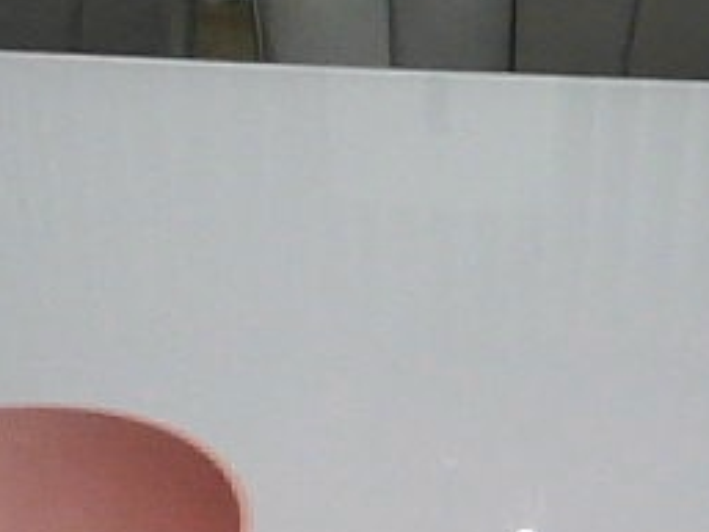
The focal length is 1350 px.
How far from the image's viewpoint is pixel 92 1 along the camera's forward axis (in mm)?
1350

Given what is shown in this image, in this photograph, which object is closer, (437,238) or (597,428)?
(597,428)

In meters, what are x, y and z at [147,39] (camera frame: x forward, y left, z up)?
(1.309, 0.189, 0.208)

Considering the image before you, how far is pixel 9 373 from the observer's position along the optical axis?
0.537 meters

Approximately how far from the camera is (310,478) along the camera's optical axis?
464mm

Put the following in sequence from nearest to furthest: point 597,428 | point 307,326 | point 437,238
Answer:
point 597,428, point 307,326, point 437,238

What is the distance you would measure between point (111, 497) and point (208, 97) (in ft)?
1.592

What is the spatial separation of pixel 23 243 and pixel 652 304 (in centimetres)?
28.8

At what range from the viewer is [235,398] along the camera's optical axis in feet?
1.695

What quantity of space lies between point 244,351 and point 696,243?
236 mm

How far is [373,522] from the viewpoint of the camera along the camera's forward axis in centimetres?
44.0

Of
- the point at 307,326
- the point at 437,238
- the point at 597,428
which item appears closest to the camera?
the point at 597,428

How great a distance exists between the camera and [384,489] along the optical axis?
458mm

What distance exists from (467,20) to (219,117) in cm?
56.3

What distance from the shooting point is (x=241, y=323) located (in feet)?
1.883

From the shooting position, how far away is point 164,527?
0.385 metres

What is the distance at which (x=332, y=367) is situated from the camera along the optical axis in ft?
1.766

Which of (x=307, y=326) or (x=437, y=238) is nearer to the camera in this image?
(x=307, y=326)

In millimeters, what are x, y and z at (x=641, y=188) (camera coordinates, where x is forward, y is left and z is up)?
(713, -152, 41)

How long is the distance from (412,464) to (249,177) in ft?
0.949

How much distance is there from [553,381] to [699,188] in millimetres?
233

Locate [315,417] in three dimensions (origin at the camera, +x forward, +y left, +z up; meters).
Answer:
(0.503, 0.014, -0.056)
